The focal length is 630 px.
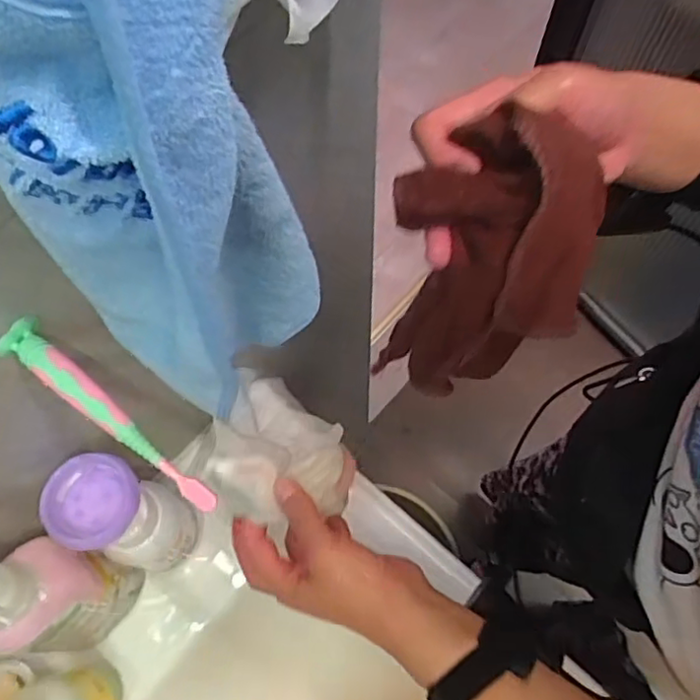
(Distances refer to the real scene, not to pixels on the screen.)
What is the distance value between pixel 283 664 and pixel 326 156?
1.634 ft

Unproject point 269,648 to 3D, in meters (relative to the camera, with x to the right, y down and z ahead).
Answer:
(-0.081, 0.302, 0.635)

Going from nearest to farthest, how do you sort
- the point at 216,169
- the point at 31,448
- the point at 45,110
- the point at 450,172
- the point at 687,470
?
1. the point at 45,110
2. the point at 216,169
3. the point at 450,172
4. the point at 687,470
5. the point at 31,448

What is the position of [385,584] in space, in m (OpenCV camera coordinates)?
(0.023, 0.149, 0.400)

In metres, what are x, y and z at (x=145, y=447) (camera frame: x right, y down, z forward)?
(-0.108, 0.051, 0.333)

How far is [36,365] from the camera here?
1.094ft

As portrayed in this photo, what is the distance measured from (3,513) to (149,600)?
18.9cm

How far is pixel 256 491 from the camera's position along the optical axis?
1.403 ft

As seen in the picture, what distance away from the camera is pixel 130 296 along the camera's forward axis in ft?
0.923

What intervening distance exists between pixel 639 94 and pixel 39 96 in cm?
31.5

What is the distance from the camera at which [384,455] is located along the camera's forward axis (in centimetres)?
143.2

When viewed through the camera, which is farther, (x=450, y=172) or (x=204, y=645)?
(x=204, y=645)

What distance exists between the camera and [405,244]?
1.751 meters

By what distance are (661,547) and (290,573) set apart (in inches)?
9.54

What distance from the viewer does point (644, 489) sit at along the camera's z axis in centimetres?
43.4

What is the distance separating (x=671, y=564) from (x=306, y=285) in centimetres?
29.0

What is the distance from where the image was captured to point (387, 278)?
1.806m

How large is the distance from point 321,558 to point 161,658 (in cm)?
29.4

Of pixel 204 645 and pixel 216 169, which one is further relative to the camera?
pixel 204 645

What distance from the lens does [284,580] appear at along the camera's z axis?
0.421 m

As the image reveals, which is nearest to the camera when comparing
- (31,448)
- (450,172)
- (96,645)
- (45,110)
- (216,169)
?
(45,110)

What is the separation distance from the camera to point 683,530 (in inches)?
15.31
